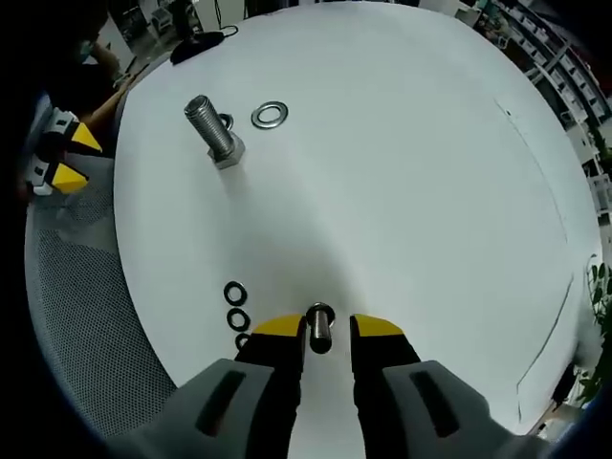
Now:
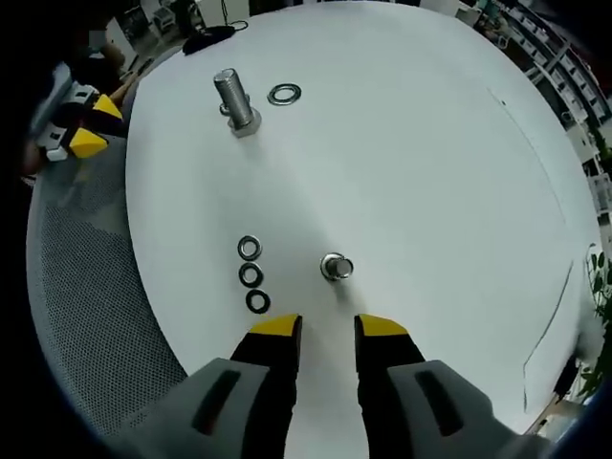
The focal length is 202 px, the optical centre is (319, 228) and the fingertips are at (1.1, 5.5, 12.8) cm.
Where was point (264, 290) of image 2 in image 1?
[244, 310]
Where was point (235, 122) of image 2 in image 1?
[216, 153]
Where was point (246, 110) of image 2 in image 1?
[226, 139]
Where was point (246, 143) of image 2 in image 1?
[228, 175]
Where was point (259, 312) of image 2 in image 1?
[239, 329]
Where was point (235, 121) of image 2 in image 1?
[216, 152]
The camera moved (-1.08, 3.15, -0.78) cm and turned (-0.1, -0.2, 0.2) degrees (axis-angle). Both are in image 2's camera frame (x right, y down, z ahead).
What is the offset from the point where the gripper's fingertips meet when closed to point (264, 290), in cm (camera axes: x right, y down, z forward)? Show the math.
Same point in image 1: (244, 310)
Lens distortion: too large to triangulate
Estimated depth ≈ 14.2 cm
Right of the camera ≈ -4.1 cm
Down from the camera ≈ 4.7 cm
Offset = (right, down, depth) - fingertips = (-4.1, 4.7, 14.2) - (1.1, 5.5, 12.8) = (-5.2, -0.8, 1.4) cm
Would closing now pinch that exact spot? no
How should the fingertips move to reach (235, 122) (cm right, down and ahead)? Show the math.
Same point in image 1: (216, 153)
Lens distortion: too large to triangulate
Estimated depth ≈ 15.6 cm
Right of the camera ≈ -7.7 cm
Down from the camera ≈ -9.7 cm
Offset = (right, down, depth) - fingertips = (-7.7, -9.7, 15.6) - (1.1, 5.5, 12.8) = (-8.8, -15.2, 2.8) cm
Would closing now pinch that exact spot? no
